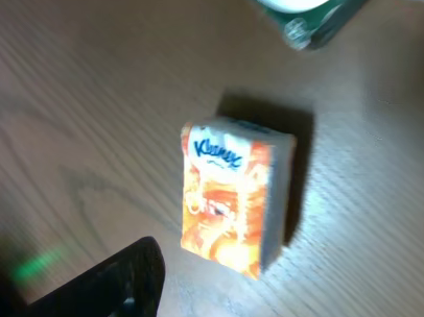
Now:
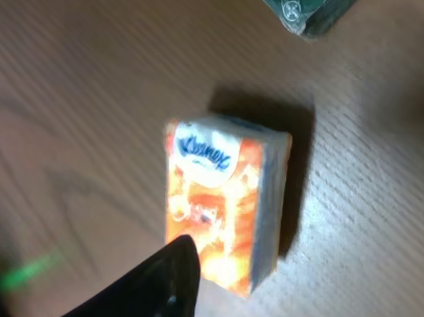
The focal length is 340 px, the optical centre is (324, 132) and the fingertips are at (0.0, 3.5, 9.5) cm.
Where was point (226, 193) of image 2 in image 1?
[238, 189]
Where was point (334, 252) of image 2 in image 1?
[333, 238]
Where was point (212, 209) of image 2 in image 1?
[226, 202]
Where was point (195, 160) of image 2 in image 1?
[210, 159]
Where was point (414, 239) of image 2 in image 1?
[403, 226]
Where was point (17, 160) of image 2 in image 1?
[32, 158]
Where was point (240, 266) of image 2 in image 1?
[252, 252]
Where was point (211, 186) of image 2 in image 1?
[224, 182]
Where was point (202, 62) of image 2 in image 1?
[211, 70]
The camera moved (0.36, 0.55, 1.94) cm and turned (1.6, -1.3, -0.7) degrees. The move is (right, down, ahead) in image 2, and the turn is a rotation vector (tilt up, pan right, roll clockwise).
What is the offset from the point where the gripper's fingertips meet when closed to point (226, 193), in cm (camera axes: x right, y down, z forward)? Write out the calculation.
In image 1: (238, 189)
Lens distortion: small
Without the rotation = (238, 189) rotated by (-1.6, 1.3, 0.7) degrees = (245, 197)
Shift in x = 245 - 226 = 19 px
Pixels from centre = 245 - 324 = -79 px
Depth = (focal length × move right - pixels from centre × move ahead) / shift = (340 × 0.36 - (-79) × 1.94) / 19 = (122.4 - (-153.26)) / 19 = 275.66 / 19 = 14.5 cm
Right of the camera = (x - centre x) × depth / focal length = (226 - 324) × 14.5 / 340 = -4.2 cm
Down from the camera = (y - centre y) × depth / focal length = (193 - 132) × 14.5 / 340 = 2.6 cm
Offset = (right, down, depth) - fingertips = (-4.2, 2.6, 14.5) - (0.0, 3.5, 9.5) = (-4.2, -0.9, 5.0) cm
Would the fingertips close on that exact spot? no
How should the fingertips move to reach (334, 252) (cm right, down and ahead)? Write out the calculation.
In image 1: (333, 238)
Lens distortion: small
Without the rotation = (333, 238) rotated by (-1.6, 1.3, 0.7) degrees = (339, 249)
Shift in x = 339 - 334 = 5 px, too small to triangulate
Depth by eye ≈ 16.5 cm
Right of the camera = (x - centre x) × depth / focal length = (334 - 324) × 16.5 / 340 = 0.5 cm
Down from the camera = (y - centre y) × depth / focal length = (252 - 132) × 16.5 / 340 = 5.8 cm
Offset = (right, down, depth) - fingertips = (0.5, 5.8, 16.5) - (0.0, 3.5, 9.5) = (0.5, 2.3, 7.0) cm
Would the fingertips close on that exact spot? no
